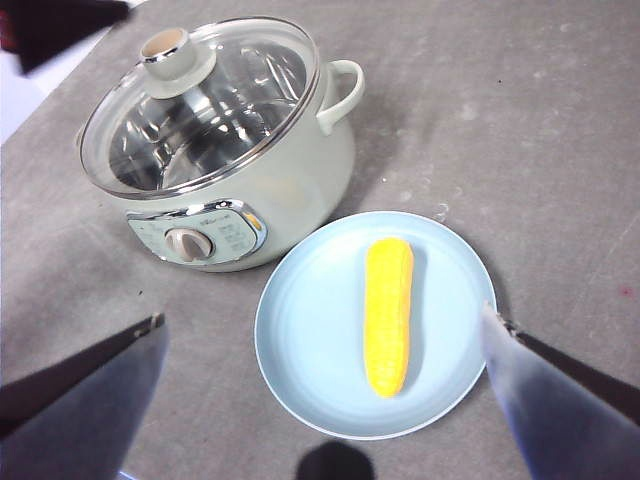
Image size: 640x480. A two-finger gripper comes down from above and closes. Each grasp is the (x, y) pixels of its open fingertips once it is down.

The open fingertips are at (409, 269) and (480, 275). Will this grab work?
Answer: No

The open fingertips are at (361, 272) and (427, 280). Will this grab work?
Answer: Yes

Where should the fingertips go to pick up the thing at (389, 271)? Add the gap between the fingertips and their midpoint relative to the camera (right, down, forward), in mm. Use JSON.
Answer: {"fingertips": [[358, 319], [425, 320]], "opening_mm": 56, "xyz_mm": [52, 68, 375]}

